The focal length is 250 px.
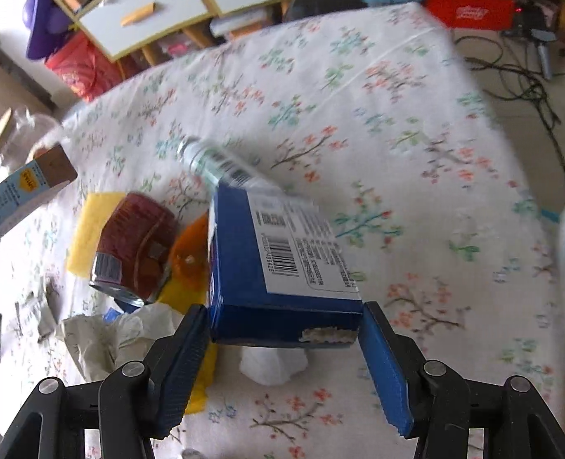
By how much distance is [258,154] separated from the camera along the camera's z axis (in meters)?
0.236

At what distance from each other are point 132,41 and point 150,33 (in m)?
0.070

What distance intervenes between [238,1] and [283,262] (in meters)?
0.745

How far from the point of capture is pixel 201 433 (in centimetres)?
16.5

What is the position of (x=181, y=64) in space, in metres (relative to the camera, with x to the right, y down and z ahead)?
(-0.141, -0.229, 0.338)

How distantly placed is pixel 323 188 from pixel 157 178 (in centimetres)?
16.7

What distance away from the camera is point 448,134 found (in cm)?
18.9

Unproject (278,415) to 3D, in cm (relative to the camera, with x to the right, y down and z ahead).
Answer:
(-0.2, 11.8, 15.7)

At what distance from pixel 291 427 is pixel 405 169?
19.0 cm

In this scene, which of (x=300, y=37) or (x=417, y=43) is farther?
(x=300, y=37)

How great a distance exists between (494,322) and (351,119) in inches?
7.27

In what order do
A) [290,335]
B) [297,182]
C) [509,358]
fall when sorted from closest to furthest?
[290,335] < [509,358] < [297,182]

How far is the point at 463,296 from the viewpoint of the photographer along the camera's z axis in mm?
149

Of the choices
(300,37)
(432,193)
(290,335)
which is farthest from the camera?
(300,37)

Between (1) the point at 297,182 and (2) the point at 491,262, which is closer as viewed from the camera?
(2) the point at 491,262

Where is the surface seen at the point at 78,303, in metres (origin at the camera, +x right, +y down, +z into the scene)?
(-0.212, 0.077, 0.240)

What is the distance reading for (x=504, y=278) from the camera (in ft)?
0.468

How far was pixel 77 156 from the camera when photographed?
0.348 m

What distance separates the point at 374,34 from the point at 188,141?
22.6cm

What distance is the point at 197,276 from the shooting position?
0.616 feet

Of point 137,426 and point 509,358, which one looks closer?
point 137,426

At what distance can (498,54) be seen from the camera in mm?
506

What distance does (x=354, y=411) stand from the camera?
0.475ft
